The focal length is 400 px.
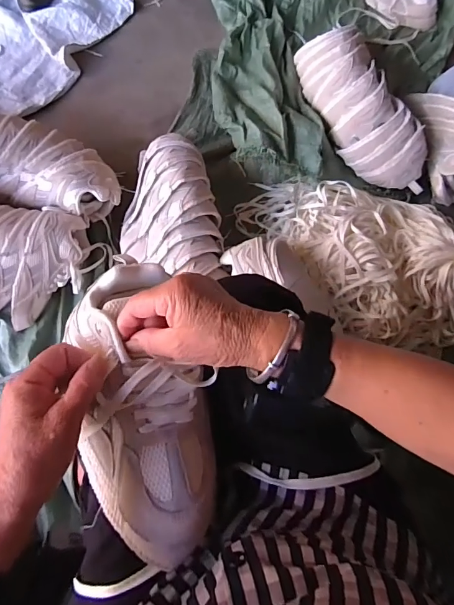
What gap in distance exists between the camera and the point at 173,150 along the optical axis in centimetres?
73.4

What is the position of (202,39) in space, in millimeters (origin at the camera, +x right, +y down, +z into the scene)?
(-67, -736, 977)

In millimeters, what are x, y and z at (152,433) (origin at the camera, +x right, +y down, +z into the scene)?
(-65, 106, 370)

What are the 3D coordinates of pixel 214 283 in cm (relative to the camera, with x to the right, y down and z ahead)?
(-1.2, -2.2, 34.6)

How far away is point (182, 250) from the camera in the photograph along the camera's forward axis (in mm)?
714

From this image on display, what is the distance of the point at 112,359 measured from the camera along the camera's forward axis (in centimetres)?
35.2

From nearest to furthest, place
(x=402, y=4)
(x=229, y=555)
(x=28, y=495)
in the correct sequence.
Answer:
(x=28, y=495) < (x=229, y=555) < (x=402, y=4)

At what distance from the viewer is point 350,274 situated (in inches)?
30.07

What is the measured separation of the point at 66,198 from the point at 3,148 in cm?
15.0

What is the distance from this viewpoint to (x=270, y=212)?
2.927 feet

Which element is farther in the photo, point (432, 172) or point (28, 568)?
point (432, 172)

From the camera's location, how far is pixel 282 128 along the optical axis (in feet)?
2.669

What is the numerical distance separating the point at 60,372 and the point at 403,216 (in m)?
0.765

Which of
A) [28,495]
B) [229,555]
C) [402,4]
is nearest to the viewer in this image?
[28,495]

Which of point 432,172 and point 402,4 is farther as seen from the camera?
point 402,4

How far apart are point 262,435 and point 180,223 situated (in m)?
0.424

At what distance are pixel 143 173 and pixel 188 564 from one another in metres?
0.615

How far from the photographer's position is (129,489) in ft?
1.218

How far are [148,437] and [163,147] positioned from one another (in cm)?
56.2

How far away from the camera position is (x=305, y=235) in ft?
2.634

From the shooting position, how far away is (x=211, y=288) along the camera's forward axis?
0.332 m

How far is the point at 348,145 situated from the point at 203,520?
2.573 ft

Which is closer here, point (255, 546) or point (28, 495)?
point (28, 495)
